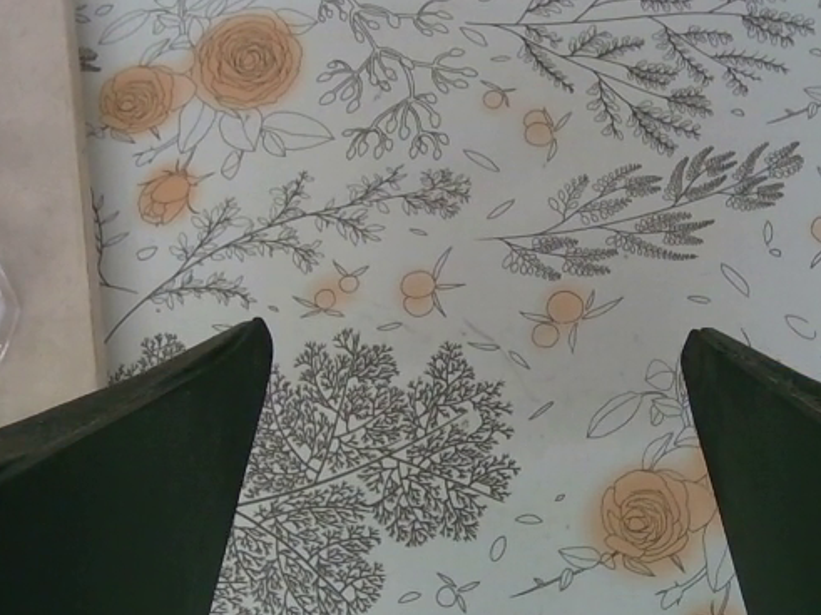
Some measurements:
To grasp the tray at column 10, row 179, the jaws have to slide left.
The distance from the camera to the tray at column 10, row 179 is 22.1 cm.
